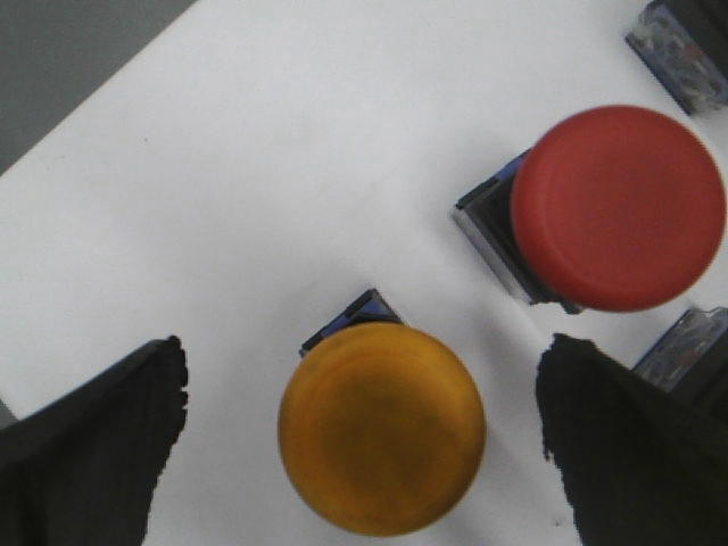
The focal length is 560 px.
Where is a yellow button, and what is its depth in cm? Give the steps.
Location: (382, 418)
Endpoints: (334, 523), (429, 335)
Size in the image = √((429 − 334)² + (523 − 335)²) = 211 px
Real size ≈ 3.8 cm
Distance from the camera = focal length × real size ÷ size in the image = 560 × 3.8 ÷ 211 = 10.1 cm
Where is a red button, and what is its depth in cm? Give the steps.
Location: (618, 213)
Endpoints: (618, 106), (618, 309)
Size in the image = 309 − 106 = 203 px
Real size ≈ 3.8 cm
Distance from the camera = focal length × real size ÷ size in the image = 560 × 3.8 ÷ 203 = 10.5 cm
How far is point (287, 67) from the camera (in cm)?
18.0
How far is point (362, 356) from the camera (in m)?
0.10
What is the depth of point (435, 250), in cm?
17.7
